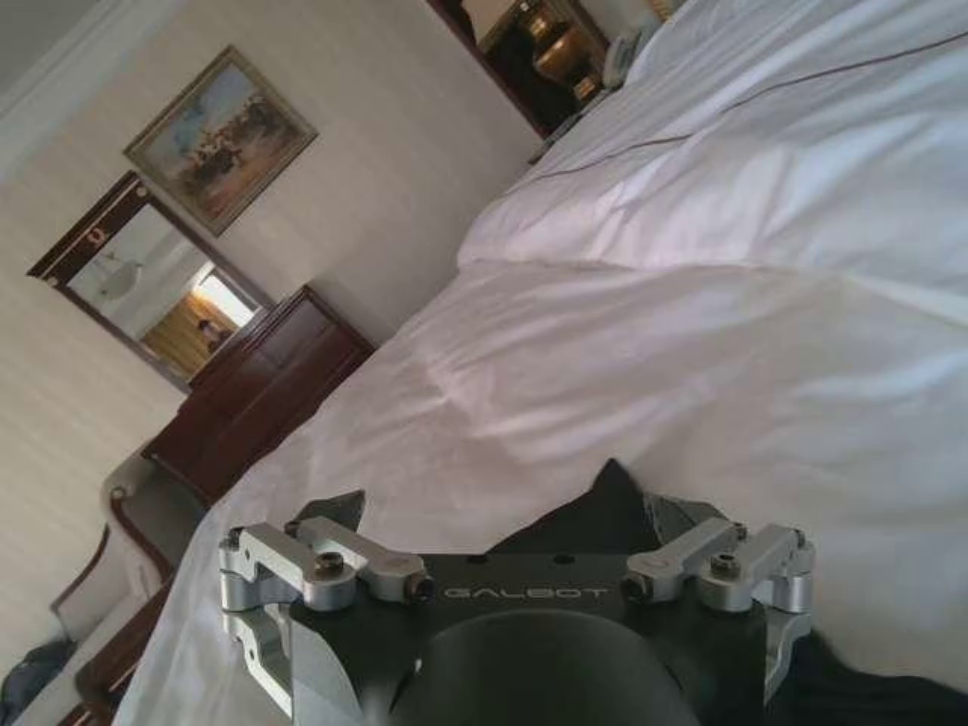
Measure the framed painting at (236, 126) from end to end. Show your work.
Physical size ≈ 80.2 cm
Opposite edges: (170, 194), (274, 89)
Apparent size = √((274 - 170)² + (194 - 89)²) = 148 px
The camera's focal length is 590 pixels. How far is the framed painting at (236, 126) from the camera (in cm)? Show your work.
Distance = focal length · physical size / apparent size = 590 · 80.2 / 148 = 319.7 cm
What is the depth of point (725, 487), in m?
0.341
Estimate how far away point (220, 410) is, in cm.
296.9
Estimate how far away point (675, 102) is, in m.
0.791
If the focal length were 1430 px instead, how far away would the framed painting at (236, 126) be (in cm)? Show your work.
Distance = focal length · physical size / apparent size = 1430 · 80.2 / 148 = 774.9 cm
